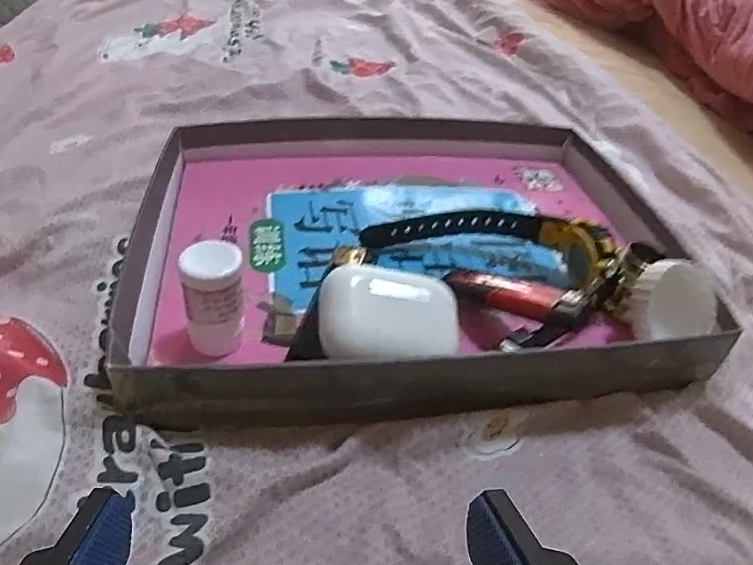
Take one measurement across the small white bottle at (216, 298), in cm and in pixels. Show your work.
Actual size ≈ 2.5 cm
Opposite edges: (184, 298), (243, 298)
Apparent size = 243 - 184 = 59 px
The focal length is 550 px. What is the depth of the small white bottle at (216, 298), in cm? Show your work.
Depth = focal length * actual size / apparent size = 550 * 2.5 / 59 = 23.3 cm
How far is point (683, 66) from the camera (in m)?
0.657
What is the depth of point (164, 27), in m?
0.620
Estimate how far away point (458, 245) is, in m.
0.302
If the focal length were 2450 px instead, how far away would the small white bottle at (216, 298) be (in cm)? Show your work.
Depth = focal length * actual size / apparent size = 2450 * 2.5 / 59 = 103.8 cm
